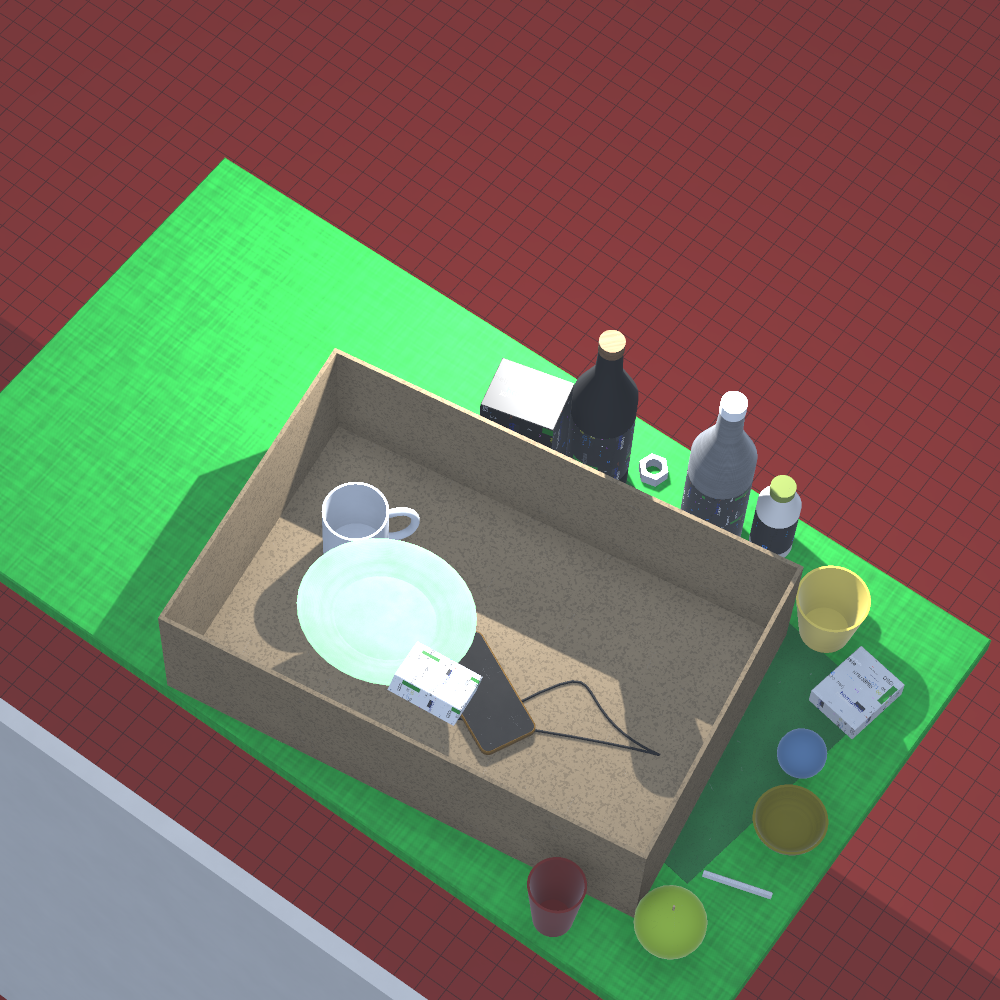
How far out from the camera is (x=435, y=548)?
358.8 centimetres

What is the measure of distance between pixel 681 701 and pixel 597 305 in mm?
1241

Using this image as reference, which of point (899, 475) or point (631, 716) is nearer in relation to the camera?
point (631, 716)

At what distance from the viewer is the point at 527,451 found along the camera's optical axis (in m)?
3.487

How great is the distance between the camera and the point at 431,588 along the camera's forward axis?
3464mm

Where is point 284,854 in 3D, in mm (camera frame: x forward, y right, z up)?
(4168, -296, -486)

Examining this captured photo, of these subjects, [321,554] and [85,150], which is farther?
[85,150]

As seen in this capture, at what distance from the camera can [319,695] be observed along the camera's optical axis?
330.5cm

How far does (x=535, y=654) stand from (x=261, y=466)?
0.388 m

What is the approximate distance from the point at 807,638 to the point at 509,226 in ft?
4.418

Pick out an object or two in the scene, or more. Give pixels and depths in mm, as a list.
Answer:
- plate (383, 607): 3441 mm

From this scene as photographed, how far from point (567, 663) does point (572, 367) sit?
1117 mm

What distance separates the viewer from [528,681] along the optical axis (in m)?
3.507

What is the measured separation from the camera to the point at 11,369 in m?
4.532

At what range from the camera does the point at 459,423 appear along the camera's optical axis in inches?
138.29

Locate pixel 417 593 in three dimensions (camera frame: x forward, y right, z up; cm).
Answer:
(346.1, -9.4, -10.6)

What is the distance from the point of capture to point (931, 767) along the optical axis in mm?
4265

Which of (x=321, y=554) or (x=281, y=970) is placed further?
(x=321, y=554)
